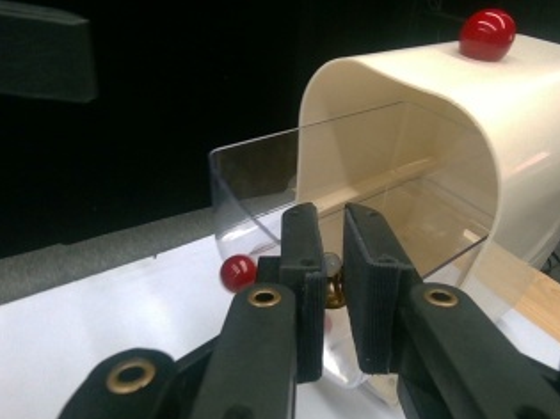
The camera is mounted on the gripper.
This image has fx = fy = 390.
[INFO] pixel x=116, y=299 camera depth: 32.2 centimeters
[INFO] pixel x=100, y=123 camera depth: 111.4 centimeters
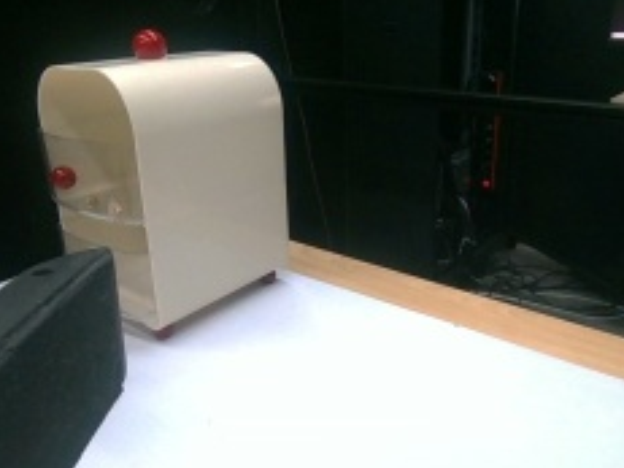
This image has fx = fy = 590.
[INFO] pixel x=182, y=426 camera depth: 38.0 centimeters
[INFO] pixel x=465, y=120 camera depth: 209.5 centimeters
